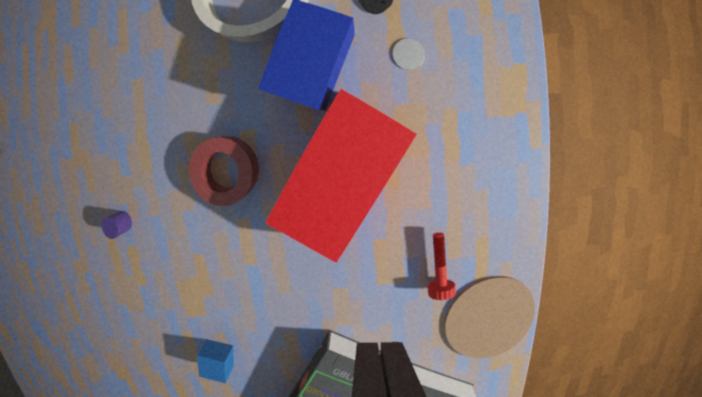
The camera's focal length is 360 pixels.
Euclidean distance the surface at column 124, row 313 to the coaster near column 489, row 317 = 0.374 metres
distance from camera to the bolt near column 441, row 284 = 0.288 metres
estimated depth of the coaster near column 489, row 317 = 0.308 metres
depth of the block near column 340, row 175 = 0.235 metres
less depth (the surface at column 285, row 26 vs the coin near column 408, row 54) = the surface at column 285, row 26
depth reading for the cylinder near column 117, row 224 = 0.278 metres
farther from viewpoint the surface at column 315, row 28 vs the surface at column 653, row 248 = the surface at column 653, row 248
